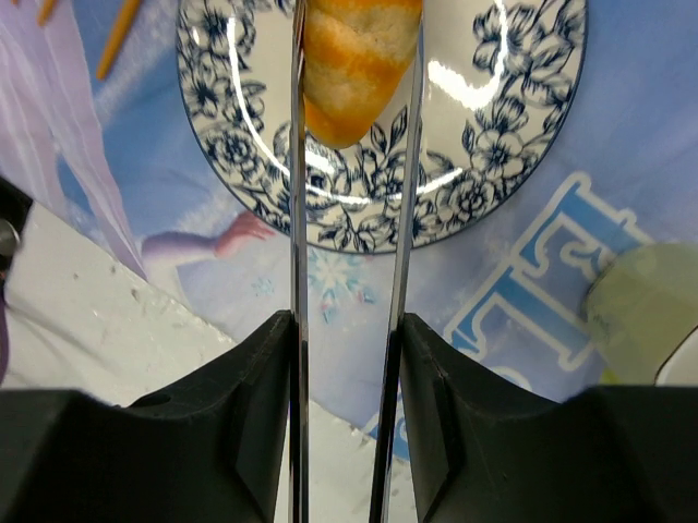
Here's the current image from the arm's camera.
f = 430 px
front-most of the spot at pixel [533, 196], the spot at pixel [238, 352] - the spot at pixel [238, 352]
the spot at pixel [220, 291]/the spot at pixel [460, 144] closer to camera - the spot at pixel [460, 144]
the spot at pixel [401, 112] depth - 241 mm
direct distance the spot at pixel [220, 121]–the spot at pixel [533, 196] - 188 mm
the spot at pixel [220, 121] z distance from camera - 258 mm
